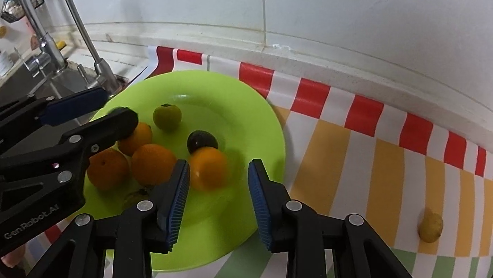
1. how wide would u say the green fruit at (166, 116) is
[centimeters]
3 centimeters
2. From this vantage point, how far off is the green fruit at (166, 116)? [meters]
0.21 meters
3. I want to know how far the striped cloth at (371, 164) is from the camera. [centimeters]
16 centimeters
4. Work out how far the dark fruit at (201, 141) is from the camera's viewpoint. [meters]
0.18 meters
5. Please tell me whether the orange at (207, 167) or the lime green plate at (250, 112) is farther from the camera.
the lime green plate
